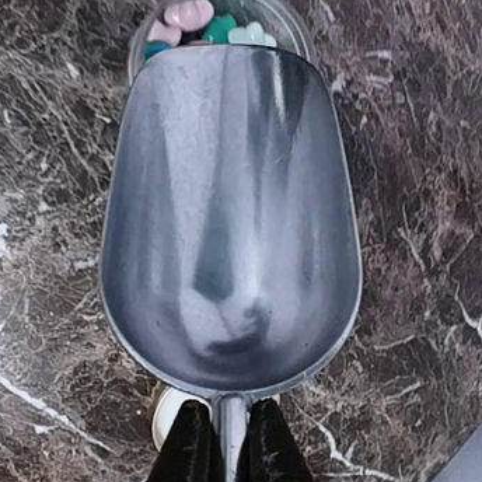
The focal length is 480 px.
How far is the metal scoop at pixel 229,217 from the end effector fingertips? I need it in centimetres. 4.6 centimetres
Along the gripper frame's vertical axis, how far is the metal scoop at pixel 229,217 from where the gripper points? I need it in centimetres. up 3.1 centimetres
